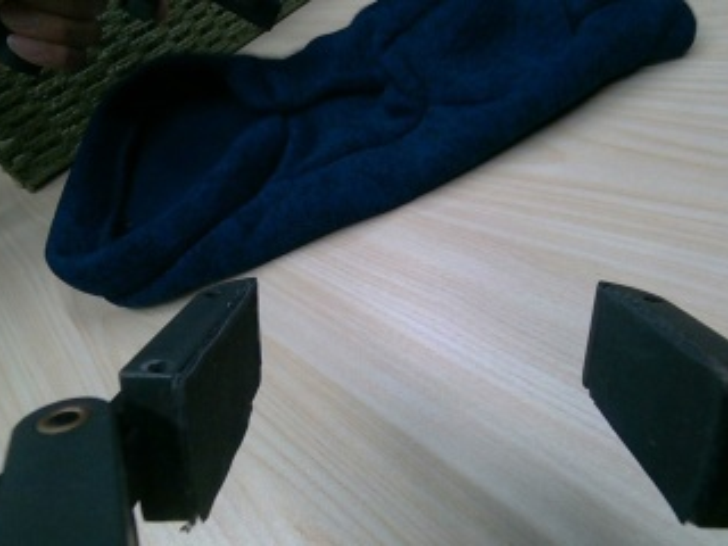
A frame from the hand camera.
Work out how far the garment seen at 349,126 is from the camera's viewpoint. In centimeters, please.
26.6
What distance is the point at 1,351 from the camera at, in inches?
9.9
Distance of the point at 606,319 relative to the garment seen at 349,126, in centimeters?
20.2
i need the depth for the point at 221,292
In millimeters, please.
91
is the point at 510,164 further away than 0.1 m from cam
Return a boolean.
True
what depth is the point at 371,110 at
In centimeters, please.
27.2
